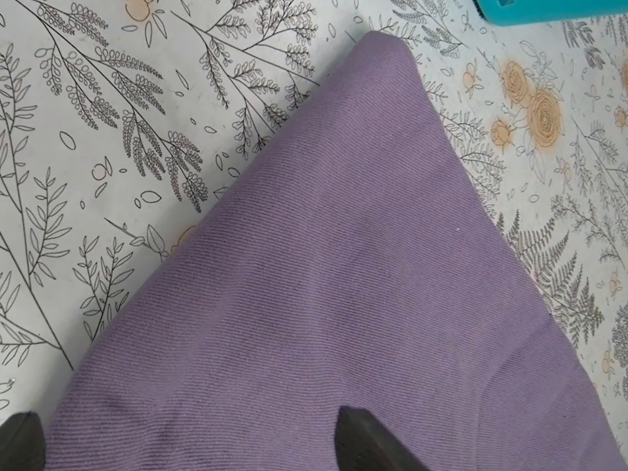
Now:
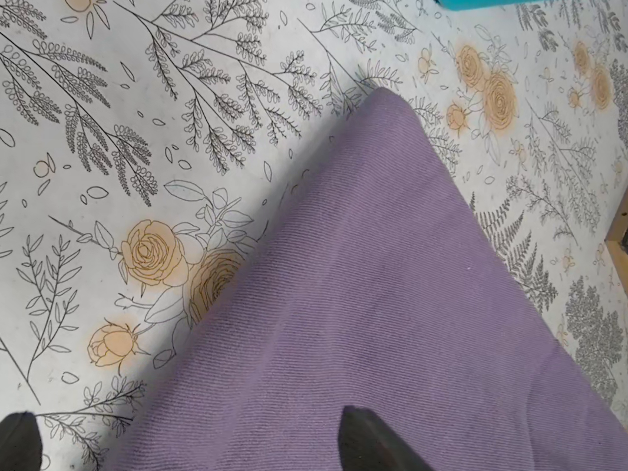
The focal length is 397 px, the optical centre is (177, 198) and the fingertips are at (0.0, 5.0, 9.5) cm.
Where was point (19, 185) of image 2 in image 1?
[78, 187]
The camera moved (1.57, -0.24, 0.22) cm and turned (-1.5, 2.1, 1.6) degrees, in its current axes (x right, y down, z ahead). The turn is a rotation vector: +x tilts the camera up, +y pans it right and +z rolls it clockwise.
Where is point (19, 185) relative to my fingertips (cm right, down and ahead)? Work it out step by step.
Match in image 1: (78, 187)
Lens distortion: small
Without the rotation = (78, 187) rotated by (1.5, -2.1, -1.6) degrees = (62, 179)
Disparity in x = 62 − 19 = 43 px
Pixels from centre = 62 − 177 = -115 px
Depth = (focal length × move right − pixels from centre × move ahead) ÷ disparity = (397 × 1.57 − (-115) × 0.22) ÷ 43 = (623.29 − (-25.3)) ÷ 43 = 648.59 ÷ 43 = 15.1 cm
Right of the camera = (x − centre x) × depth ÷ focal length = (19 − 177) × 15.1 ÷ 397 = -6.0 cm
Down from the camera = (y − centre y) × depth ÷ focal length = (185 − 198) × 15.1 ÷ 397 = -0.5 cm
Offset = (right, down, depth) − fingertips = (-6.0, -0.5, 15.1) − (0.0, 5.0, 9.5) = (-6.0, -5.5, 5.6) cm
Is that point where the fingertips would close? no
